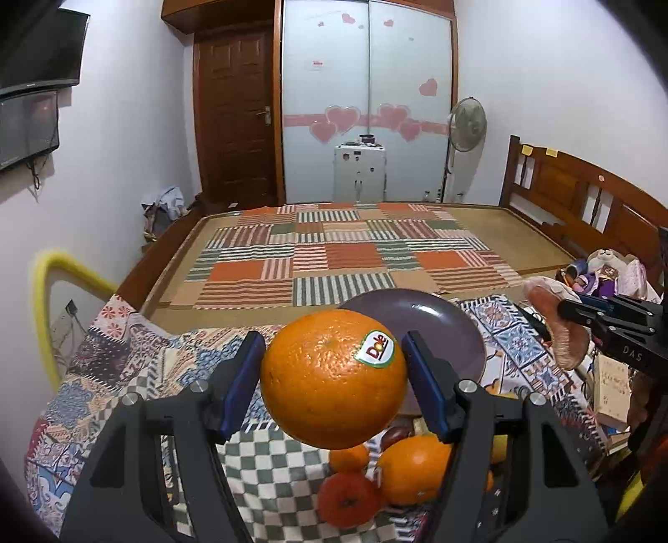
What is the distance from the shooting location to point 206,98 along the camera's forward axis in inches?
76.18

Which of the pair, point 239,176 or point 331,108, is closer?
point 331,108

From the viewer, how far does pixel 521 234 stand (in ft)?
3.601

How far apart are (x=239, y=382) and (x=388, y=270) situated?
74.3cm

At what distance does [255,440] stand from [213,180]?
109.13 inches

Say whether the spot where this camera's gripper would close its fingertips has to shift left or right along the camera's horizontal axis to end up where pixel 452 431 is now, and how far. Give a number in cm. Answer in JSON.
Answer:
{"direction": "right", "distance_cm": 3.5}

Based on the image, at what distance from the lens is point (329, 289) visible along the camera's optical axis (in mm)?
714

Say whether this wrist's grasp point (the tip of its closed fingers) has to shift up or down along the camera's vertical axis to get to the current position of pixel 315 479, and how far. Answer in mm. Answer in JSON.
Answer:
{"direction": "down", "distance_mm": 146}

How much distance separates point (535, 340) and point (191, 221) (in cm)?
127.8

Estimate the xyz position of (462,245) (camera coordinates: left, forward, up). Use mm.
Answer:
(-514, 945, 96)

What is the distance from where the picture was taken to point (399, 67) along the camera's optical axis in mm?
1576

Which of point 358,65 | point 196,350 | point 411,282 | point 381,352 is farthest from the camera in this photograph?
point 358,65

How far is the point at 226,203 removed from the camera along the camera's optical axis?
101.10 inches

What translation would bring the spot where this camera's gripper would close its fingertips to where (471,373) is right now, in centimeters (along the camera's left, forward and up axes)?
(-14.8, 10.2, -7.7)

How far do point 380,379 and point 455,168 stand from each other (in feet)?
7.039

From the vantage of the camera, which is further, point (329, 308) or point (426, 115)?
point (426, 115)

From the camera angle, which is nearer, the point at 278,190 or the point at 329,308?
the point at 329,308

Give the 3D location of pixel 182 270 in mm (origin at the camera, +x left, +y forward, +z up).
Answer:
(536, 791, -3)

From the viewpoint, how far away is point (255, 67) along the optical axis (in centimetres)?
185.0

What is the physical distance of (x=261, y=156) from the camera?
7.748 ft

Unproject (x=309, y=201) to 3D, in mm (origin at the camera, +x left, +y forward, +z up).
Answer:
(212, 2122, 581)

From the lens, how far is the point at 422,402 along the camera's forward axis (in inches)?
3.25

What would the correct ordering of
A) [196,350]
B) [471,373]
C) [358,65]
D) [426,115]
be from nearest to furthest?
[471,373] → [196,350] → [358,65] → [426,115]

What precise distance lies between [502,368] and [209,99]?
290.8 centimetres

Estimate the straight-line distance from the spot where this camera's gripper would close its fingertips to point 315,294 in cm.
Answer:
56.7

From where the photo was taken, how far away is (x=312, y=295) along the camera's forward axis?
69.0 cm

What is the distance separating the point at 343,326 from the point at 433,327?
0.812 feet
